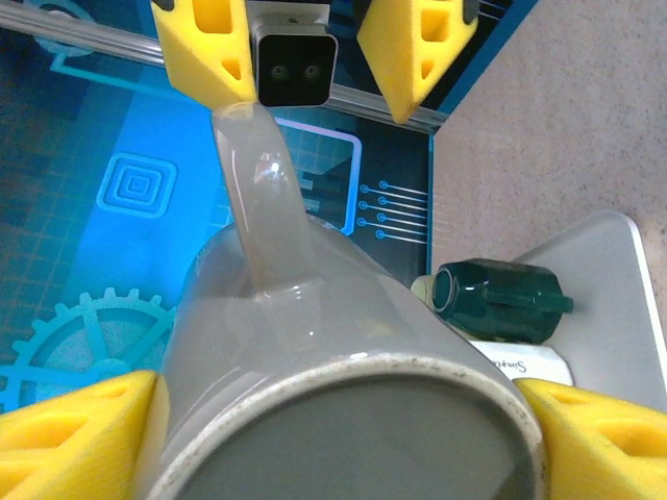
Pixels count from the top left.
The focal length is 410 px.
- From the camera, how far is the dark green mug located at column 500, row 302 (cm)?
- The camera is separated from the dark green mug located at column 500, row 302 by 38.4 centimetres.
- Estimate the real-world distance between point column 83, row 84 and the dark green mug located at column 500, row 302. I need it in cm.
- The distance of point column 83, row 84 from the dark green mug located at column 500, row 302 is about 80.7 centimetres.
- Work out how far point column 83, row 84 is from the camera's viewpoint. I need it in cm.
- The z-distance from the camera to point column 83, row 84 is 74.8 centimetres.
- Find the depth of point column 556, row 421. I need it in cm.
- In camera coordinates, point column 556, row 421 has a depth of 7.4 centimetres.
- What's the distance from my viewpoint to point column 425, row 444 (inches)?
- Point column 425, row 444 lies at roughly 2.5 inches from the camera.
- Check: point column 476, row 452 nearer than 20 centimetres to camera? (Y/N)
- Y.
